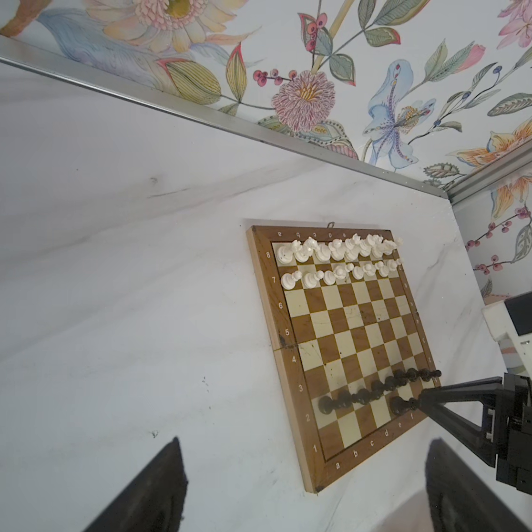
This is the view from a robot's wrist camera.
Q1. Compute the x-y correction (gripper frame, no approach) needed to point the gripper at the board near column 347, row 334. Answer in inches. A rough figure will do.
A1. 2 in right, 5 in down.

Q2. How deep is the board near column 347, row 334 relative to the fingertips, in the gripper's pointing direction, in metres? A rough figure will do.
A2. Approximately 0.23 m.

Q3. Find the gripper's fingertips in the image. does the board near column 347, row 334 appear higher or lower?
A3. Higher.

